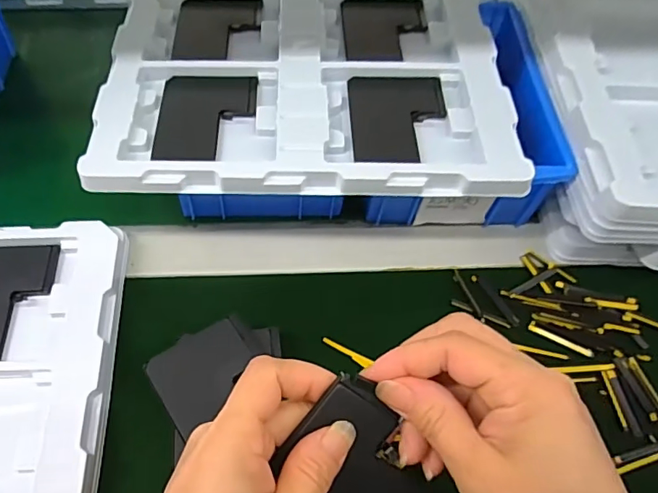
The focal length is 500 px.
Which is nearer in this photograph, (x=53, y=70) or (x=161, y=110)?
(x=161, y=110)

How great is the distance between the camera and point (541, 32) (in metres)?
0.426

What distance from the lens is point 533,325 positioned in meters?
0.349

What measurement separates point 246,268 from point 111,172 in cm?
11.2

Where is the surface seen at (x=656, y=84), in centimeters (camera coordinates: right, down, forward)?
(23.0, -11.2, 40.9)

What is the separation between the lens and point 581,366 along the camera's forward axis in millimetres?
336

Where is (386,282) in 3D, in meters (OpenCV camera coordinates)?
(0.039, 0.027, 0.363)

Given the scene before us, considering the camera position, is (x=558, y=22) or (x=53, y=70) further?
(x=53, y=70)

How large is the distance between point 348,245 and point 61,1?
40.9 centimetres

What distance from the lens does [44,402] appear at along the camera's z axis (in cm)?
27.1

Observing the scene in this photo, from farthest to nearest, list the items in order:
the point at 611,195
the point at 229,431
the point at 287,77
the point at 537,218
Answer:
the point at 537,218, the point at 287,77, the point at 611,195, the point at 229,431

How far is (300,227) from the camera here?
1.282 ft

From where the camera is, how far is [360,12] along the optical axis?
0.436m

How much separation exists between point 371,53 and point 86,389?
0.312 meters

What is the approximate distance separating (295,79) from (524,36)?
0.199m

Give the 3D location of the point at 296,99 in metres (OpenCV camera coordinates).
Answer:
(-0.024, -0.098, 0.356)

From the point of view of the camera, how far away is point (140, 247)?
0.358m

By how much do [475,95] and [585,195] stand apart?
0.318 feet

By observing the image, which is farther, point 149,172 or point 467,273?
point 467,273

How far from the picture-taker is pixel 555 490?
0.598ft

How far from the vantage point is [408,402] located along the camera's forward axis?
21.8 cm

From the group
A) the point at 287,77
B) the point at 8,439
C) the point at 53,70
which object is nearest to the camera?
the point at 8,439

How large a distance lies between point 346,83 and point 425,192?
4.19 inches
